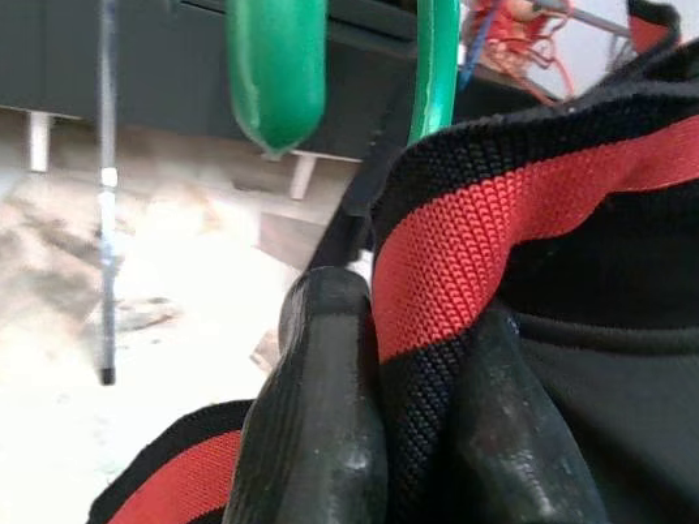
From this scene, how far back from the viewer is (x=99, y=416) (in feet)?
3.02

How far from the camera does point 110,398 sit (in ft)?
3.12

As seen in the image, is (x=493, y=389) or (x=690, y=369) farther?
(x=690, y=369)

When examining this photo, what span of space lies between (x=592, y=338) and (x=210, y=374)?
1041 mm

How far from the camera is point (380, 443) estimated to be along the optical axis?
2.16 inches

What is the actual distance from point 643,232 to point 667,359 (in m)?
0.03

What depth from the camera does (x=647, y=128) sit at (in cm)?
6.4

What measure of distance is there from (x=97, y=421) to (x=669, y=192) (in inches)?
39.57

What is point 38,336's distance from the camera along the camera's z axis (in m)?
0.99

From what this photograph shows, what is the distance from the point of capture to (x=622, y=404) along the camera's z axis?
0.10m

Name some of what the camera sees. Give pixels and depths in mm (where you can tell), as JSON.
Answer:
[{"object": "green hook", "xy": [277, 39]}, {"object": "red-trimmed collar", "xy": [540, 196], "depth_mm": 62}]

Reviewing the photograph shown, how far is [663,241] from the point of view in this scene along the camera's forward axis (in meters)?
0.09

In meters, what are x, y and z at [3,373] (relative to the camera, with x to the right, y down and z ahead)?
(-0.608, 0.196, 0.916)

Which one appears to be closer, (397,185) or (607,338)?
(397,185)

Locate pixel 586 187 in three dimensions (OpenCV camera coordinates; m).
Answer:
(0.029, -0.009, 0.065)

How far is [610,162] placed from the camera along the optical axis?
64mm

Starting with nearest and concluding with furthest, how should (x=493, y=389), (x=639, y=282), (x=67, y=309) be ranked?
1. (x=493, y=389)
2. (x=639, y=282)
3. (x=67, y=309)
